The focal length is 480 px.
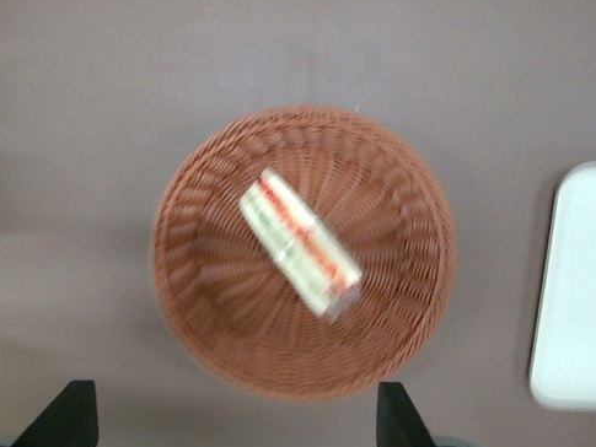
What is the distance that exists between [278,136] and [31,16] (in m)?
0.28

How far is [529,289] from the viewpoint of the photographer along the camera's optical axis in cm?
52.4

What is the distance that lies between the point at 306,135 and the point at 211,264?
166mm

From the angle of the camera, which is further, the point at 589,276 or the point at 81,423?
the point at 589,276

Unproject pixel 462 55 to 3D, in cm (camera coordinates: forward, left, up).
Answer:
(48.2, -16.3, 16.6)

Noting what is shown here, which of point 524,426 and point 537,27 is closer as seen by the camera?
point 537,27

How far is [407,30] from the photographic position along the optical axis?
477mm

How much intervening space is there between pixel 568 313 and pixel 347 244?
10.17 inches

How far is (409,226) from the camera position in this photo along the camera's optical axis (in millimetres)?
486

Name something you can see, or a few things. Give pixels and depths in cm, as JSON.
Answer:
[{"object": "basket", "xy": [175, 292], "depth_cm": 46.9}, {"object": "sandwich", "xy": [299, 243], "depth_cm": 41.4}]

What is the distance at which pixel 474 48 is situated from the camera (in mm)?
481

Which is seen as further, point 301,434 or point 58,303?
point 301,434

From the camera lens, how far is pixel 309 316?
50.9 cm

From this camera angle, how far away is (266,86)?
48.2cm

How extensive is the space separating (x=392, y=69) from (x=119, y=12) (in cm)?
27.6

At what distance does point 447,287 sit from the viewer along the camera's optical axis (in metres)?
0.46

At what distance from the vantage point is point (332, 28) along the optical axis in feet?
1.56

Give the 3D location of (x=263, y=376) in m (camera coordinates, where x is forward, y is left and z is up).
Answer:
(0.491, 0.036, -0.160)
